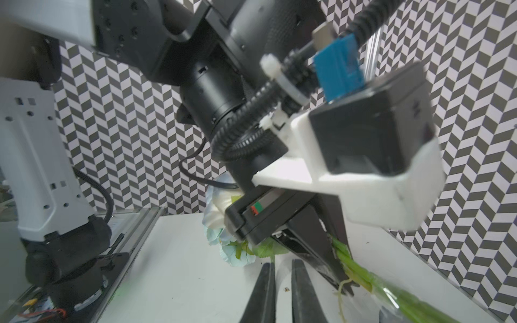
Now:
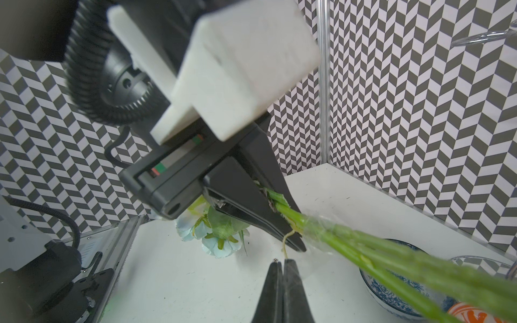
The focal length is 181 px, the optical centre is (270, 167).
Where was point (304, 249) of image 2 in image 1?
[352, 295]
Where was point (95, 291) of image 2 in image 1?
[110, 271]
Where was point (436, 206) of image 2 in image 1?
[464, 278]
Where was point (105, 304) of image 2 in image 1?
[117, 286]
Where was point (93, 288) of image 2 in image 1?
[109, 268]
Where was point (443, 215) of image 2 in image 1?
[471, 289]
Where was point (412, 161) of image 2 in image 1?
[443, 223]
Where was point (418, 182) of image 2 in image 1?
[447, 247]
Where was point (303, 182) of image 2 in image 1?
hidden
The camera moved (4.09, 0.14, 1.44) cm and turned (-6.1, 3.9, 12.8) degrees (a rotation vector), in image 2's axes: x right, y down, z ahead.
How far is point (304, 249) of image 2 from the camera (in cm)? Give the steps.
Match in image 1: (352, 295)
Lens distortion: small, but non-square pixels can throw off triangulation
Estimated depth: about 13.2 cm
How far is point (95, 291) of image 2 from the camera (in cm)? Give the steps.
Match in image 1: (110, 271)
Lens distortion: small, but non-square pixels can throw off triangulation
Estimated depth: about 35.9 cm
